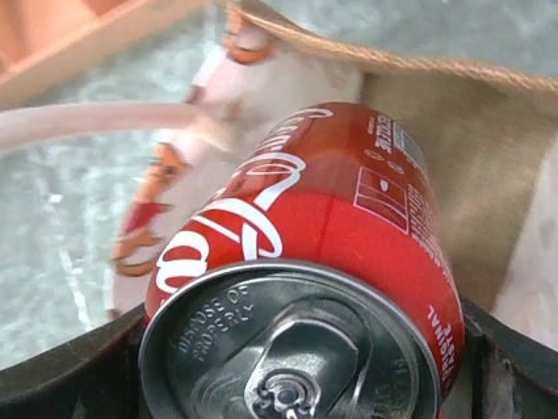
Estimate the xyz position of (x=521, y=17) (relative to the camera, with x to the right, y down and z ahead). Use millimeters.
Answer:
(133, -105, 273)

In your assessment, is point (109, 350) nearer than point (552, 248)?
Yes

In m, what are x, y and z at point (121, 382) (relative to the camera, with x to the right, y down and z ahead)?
(-0.028, 0.031, 0.093)

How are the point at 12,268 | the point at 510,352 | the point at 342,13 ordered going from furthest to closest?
1. the point at 12,268
2. the point at 342,13
3. the point at 510,352

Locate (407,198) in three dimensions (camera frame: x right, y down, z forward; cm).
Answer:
(2.8, -0.2, 11.1)

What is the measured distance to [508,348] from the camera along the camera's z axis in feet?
0.29

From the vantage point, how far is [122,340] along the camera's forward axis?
10.0cm

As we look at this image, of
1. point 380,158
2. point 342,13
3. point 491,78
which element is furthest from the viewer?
point 342,13

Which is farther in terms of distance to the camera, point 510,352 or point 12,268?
point 12,268

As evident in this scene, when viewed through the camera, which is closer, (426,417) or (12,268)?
(426,417)

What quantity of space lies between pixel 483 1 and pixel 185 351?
0.874 feet

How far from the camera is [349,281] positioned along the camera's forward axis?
86mm

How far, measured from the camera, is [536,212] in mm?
272

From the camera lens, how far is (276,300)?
0.09 m

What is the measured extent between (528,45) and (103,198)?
0.32 m

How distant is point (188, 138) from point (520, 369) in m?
0.15

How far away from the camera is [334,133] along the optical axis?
0.448 feet

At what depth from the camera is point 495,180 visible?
0.28 meters

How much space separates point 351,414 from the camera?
3.77 inches

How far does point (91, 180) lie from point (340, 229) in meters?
0.36

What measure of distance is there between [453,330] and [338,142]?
5.4 centimetres

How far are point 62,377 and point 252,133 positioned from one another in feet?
0.52

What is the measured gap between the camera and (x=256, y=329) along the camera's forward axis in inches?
3.67
